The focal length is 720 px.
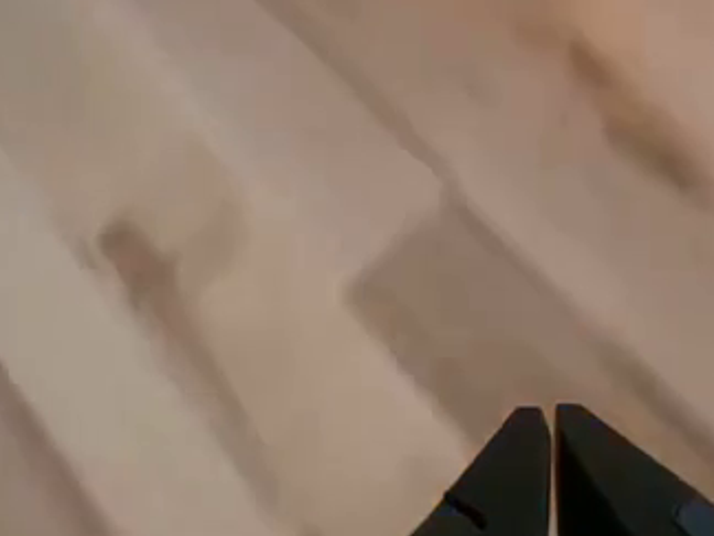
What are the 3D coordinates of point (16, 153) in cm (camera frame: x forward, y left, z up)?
(23.4, 9.9, 3.3)

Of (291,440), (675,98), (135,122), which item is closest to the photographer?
(675,98)

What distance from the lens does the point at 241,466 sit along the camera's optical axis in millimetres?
190

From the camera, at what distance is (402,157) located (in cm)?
18.7

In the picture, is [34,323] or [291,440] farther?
[34,323]

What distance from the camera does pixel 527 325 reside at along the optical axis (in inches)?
6.63

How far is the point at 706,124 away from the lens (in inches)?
6.30

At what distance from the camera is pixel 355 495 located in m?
0.177

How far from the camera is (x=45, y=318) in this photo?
0.723 feet

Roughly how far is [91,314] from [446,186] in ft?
0.350

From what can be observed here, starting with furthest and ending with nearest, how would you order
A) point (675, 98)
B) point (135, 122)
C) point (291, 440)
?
point (135, 122) → point (291, 440) → point (675, 98)

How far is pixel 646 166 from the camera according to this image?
0.537 ft

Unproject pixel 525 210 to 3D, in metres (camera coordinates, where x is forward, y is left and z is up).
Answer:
(0.173, -0.042, 0.014)

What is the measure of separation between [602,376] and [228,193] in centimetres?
11.1

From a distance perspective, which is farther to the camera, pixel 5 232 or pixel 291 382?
pixel 5 232

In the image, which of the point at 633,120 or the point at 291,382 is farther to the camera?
the point at 291,382

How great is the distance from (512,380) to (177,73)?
129 millimetres

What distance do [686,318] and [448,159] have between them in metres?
0.071

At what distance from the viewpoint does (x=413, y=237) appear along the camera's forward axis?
0.183 meters

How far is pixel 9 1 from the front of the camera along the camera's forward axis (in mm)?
244

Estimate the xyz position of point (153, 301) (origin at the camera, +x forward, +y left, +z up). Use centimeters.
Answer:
(20.8, 5.4, -0.9)

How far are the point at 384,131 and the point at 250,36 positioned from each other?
0.050 metres

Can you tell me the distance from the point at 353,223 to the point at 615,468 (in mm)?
122
